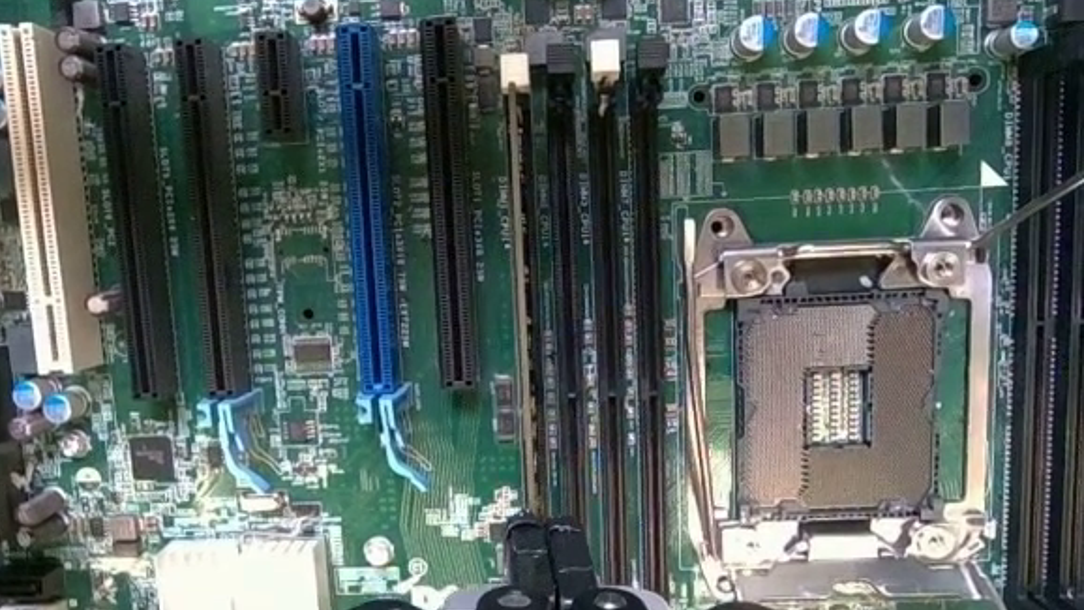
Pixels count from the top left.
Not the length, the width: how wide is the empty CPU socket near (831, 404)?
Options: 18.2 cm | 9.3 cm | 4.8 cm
4.8 cm
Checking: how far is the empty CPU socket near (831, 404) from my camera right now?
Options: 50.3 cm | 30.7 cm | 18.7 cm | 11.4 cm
18.7 cm
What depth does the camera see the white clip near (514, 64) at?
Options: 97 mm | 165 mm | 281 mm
165 mm
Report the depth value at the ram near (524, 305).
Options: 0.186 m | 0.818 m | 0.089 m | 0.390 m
0.186 m
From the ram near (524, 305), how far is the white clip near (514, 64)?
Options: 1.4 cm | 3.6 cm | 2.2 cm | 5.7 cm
5.7 cm
